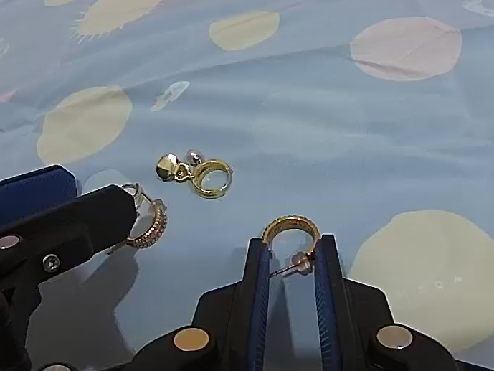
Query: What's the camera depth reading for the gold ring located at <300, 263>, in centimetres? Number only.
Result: 13.0
